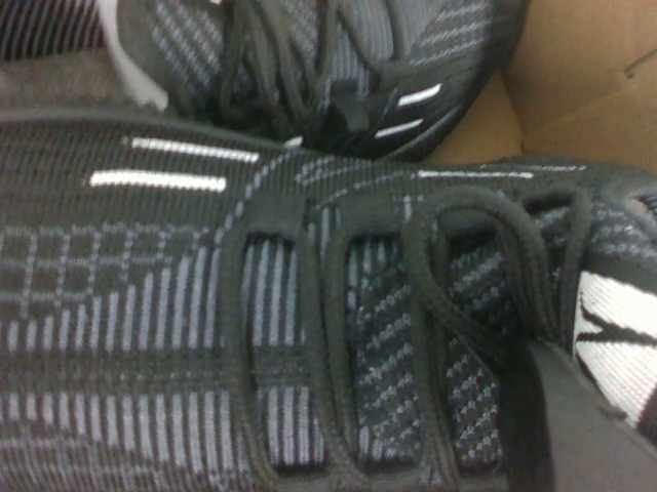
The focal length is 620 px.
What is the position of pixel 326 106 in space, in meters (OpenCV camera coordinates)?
(0.001, -0.048, 0.199)

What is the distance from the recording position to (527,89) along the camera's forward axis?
0.297 meters

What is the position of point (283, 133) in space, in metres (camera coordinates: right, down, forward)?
(-0.012, -0.036, 0.186)

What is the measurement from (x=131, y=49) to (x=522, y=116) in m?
0.210

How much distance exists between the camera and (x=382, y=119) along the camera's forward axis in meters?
0.225

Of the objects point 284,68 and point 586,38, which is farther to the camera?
point 586,38

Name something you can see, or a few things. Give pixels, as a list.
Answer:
- held shoe (309, 328)

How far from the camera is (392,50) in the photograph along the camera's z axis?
0.214 meters

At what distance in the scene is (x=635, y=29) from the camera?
241 mm

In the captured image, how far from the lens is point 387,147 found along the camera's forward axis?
0.244 metres

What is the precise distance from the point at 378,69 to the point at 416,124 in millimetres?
44

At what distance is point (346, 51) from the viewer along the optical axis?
7.85 inches

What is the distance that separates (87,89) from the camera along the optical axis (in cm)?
21.8

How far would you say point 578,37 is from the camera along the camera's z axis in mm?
265

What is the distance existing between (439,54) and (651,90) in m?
0.085

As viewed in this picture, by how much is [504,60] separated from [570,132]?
50mm

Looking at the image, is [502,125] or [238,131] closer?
[238,131]
